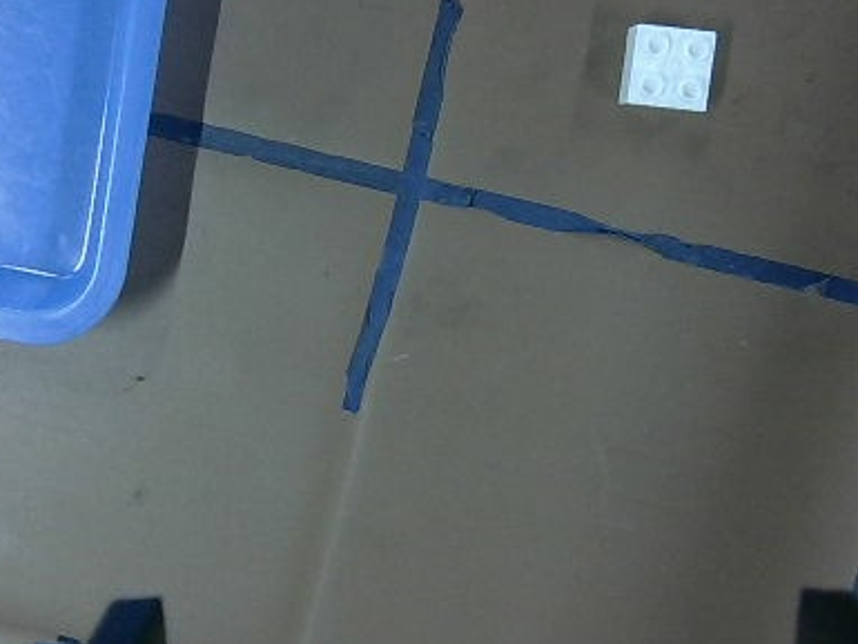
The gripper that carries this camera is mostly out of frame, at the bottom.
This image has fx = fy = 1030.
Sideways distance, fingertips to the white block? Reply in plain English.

Estimate: 9.4 cm right.

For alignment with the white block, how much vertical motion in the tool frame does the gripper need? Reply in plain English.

Looks like 10.8 cm up.

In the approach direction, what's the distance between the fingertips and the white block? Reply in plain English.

25.7 cm ahead.

